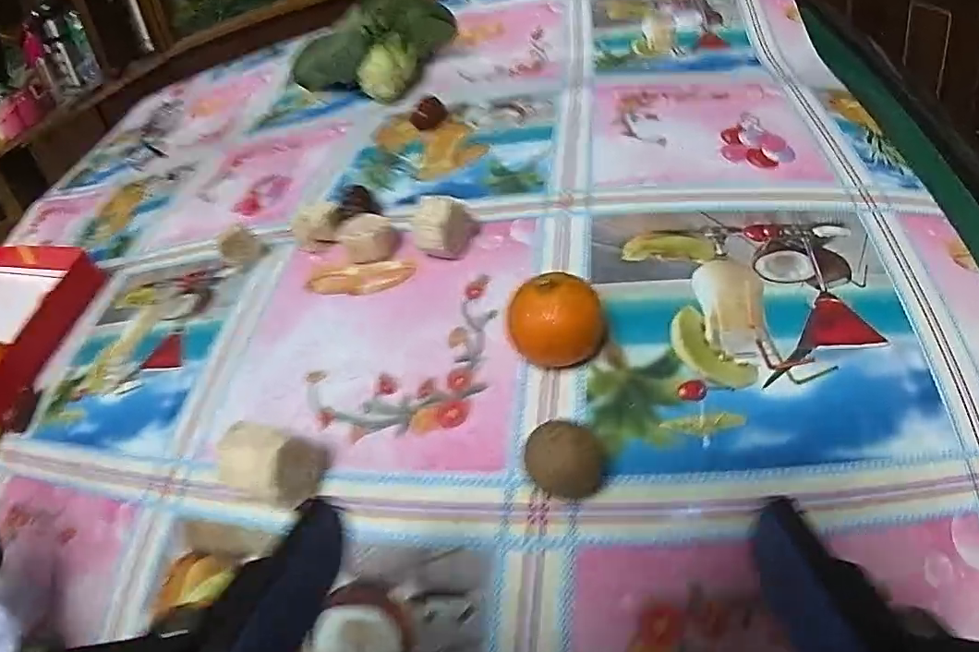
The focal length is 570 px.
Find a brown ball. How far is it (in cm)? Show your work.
Location: (561, 454)
Opposite edges: (524, 459), (605, 459)
Size in the image = 605 - 524 = 81 px
Real size ≈ 2.1 cm
Distance from the camera = focal length × real size / size in the image = 570 × 2.1 / 81 = 14.8 cm
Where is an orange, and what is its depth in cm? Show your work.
Location: (555, 317)
Opposite edges: (545, 272), (564, 367)
Size in the image = √((564 - 545)² + (367 - 272)²) = 97 px
Real size ≈ 3.0 cm
Distance from the camera = focal length × real size / size in the image = 570 × 3.0 / 97 = 17.6 cm
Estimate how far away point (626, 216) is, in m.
0.23
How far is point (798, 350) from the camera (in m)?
0.17
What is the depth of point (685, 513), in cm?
14.5
